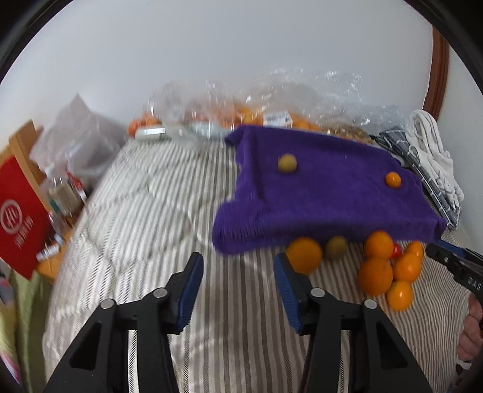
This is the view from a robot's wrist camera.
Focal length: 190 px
Operator: I need the width of the small green fruit. Use mm.
Robot: 28 mm
Operator: From this vantage point, how far off is the orange kumquat? Use mm.
Robot: 250 mm
Operator: Tell me the distance from the camera to the purple towel. Use mm.
Robot: 234 mm
